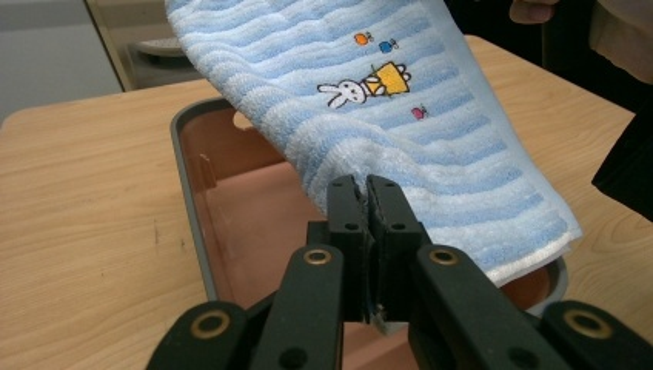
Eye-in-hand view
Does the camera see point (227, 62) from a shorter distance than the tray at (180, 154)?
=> yes
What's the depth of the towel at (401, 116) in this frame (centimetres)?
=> 18.2 cm
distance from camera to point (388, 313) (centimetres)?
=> 8.3 cm
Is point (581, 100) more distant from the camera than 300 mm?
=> yes
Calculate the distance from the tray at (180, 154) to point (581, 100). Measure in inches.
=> 22.7 in
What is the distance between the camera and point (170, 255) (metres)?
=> 0.288 m
